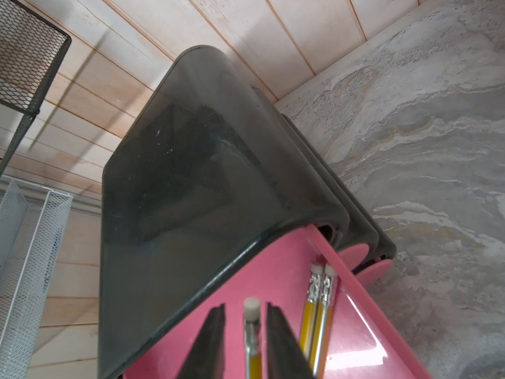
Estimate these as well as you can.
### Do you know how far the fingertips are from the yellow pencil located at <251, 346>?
approx. 2 centimetres

